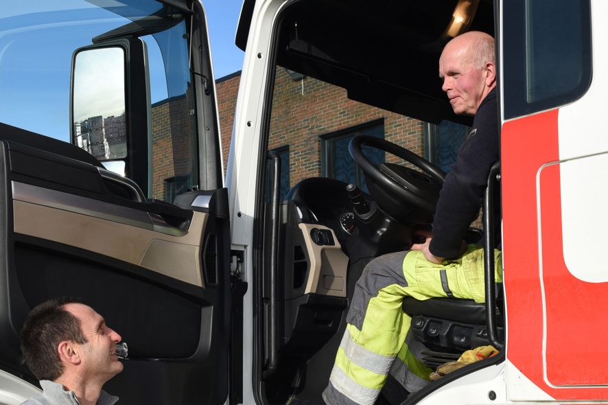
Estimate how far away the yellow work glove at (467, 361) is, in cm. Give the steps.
Edge pixels: (429, 376), (496, 349)
Real size ≈ 21.4 cm
Size in pixels = sqrt((496 - 429)^2 + (376 - 349)^2) = 72 px
Focal length ≈ 870 px
Depth = focal length * real size / size in pixels = 870 * 21.4 / 72 = 258.6 cm
